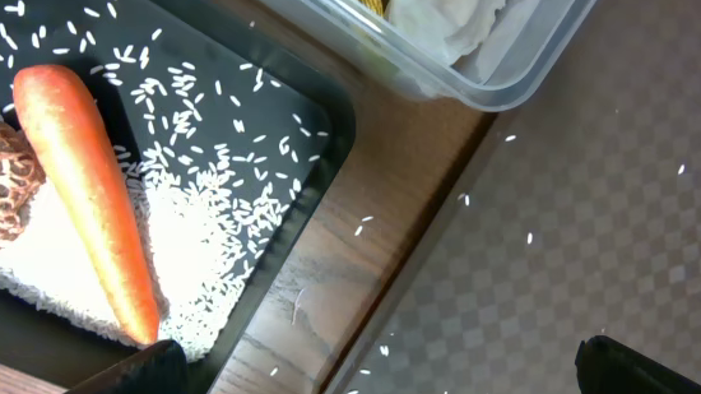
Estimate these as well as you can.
Measured from the camera, the closer of the carrot @ [89, 194] and the black tray @ [319, 125] is the carrot.
Tip to tip, the carrot @ [89, 194] measures about 13.3 centimetres.
